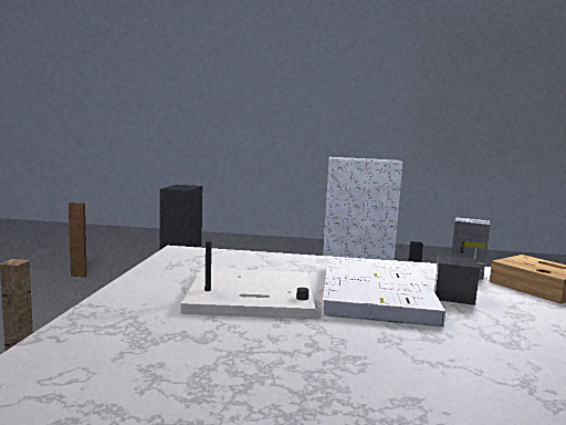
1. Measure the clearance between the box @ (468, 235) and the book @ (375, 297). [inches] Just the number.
2
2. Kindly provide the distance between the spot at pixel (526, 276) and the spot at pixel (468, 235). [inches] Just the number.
4
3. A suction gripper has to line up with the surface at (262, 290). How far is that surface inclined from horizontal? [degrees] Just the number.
2
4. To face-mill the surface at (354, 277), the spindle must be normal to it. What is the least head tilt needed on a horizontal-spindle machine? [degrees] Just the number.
90
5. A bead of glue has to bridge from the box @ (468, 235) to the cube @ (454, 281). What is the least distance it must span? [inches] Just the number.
3
